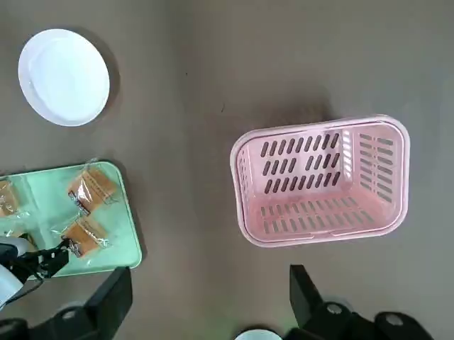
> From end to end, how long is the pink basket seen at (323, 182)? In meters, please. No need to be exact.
0.27
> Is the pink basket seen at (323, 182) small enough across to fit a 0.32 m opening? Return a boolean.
true
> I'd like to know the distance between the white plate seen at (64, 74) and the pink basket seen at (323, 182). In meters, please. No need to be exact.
0.58
